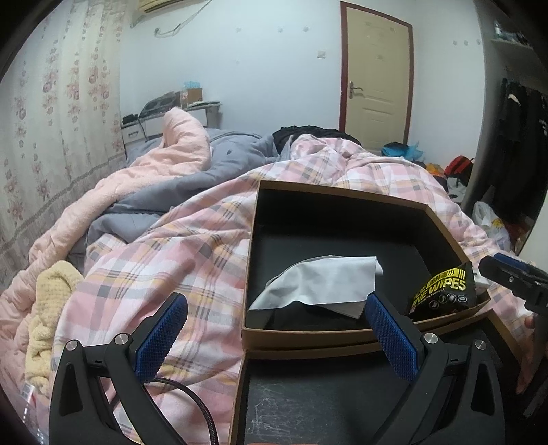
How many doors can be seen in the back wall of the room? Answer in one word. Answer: One
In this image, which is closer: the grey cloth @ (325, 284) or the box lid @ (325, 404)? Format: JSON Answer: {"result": "box lid"}
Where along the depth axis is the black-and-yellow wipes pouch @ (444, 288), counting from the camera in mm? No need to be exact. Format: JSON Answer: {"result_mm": 172}
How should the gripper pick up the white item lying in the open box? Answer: Pinch it gently by a raised edge and lift it slowly straight up, clear of the box's sides.
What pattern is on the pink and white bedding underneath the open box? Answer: A plaid check pattern
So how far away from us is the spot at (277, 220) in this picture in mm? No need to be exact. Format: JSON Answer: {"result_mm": 323}
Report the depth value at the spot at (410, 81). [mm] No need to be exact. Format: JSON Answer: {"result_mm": 1547}
